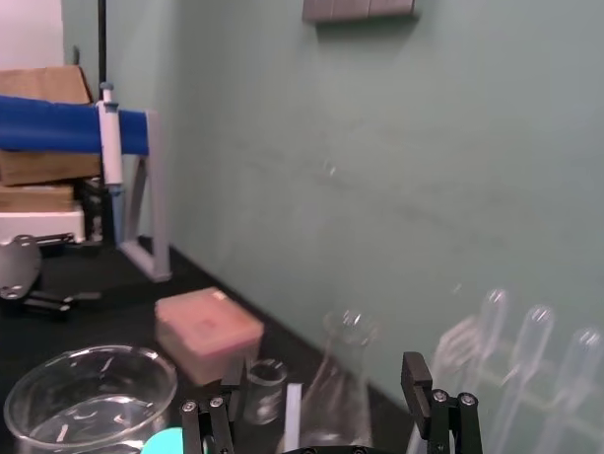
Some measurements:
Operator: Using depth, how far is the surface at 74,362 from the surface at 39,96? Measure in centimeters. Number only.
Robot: 156
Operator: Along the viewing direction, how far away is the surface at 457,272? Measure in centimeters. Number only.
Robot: 65
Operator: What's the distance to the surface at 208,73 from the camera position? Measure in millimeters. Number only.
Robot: 1140
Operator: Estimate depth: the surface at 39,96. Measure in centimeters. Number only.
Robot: 145
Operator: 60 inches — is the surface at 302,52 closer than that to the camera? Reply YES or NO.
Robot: YES
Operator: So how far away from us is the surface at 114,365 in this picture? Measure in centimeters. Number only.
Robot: 28
